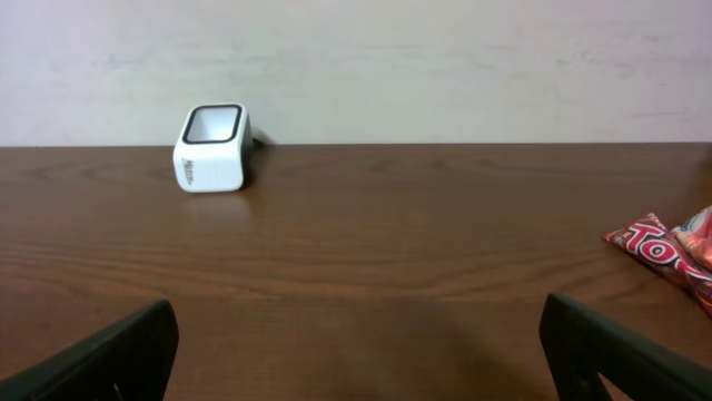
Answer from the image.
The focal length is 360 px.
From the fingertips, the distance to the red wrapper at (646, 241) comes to 38.0 cm.
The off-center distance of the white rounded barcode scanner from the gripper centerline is 17.5 cm to the left.
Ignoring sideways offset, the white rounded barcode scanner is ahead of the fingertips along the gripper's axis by 36.1 cm.
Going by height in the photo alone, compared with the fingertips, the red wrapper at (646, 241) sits higher.
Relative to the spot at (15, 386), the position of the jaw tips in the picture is higher.
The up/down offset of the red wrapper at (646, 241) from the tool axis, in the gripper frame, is 10.9 cm down.
